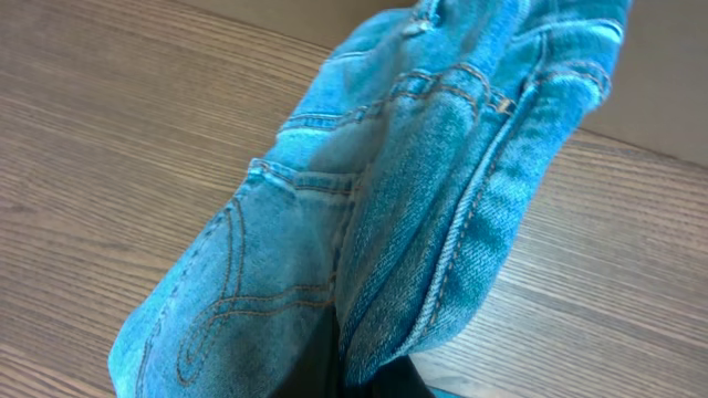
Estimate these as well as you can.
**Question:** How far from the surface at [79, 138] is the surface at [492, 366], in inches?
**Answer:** About 17.9 inches.

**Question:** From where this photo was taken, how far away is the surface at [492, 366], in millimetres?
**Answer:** The camera is 315 millimetres from the surface at [492, 366].

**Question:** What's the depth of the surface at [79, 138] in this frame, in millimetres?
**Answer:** 361 millimetres.

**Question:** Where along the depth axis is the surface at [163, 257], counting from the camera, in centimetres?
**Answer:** The depth is 33.8 centimetres.

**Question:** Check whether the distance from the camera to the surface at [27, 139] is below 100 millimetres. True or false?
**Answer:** false

